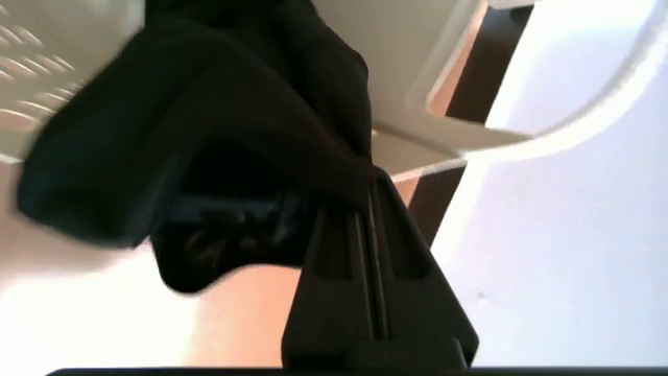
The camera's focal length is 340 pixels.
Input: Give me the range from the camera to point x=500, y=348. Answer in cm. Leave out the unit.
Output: 46.4
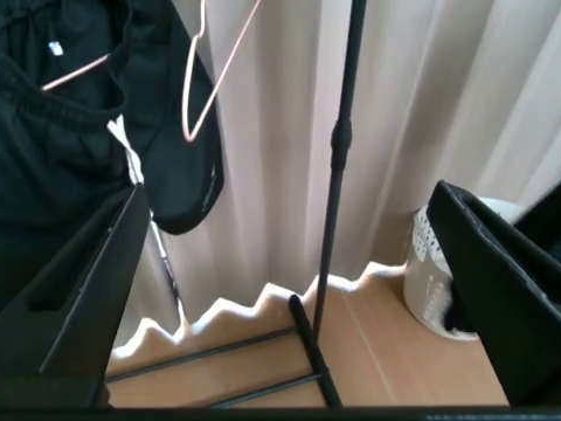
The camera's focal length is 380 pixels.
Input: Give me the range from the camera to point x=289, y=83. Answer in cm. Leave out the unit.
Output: 79.5
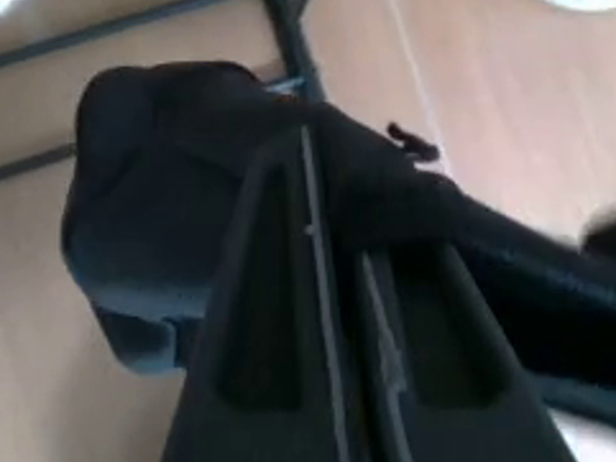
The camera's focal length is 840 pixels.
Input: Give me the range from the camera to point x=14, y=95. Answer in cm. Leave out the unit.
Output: 124.1
